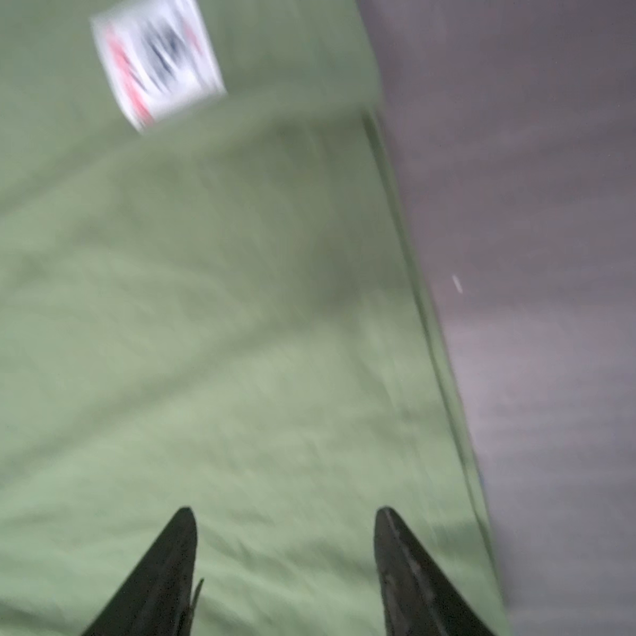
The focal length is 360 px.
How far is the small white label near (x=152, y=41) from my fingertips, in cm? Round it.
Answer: around 17cm
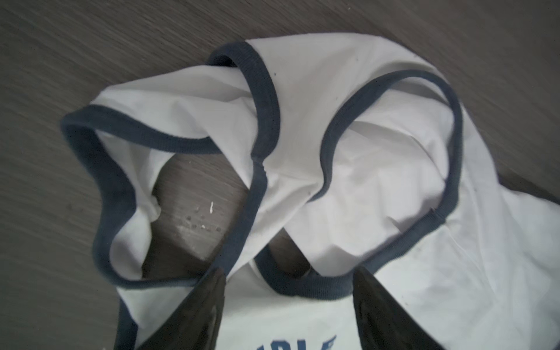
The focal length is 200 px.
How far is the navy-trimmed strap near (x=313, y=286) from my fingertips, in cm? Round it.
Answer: around 9cm
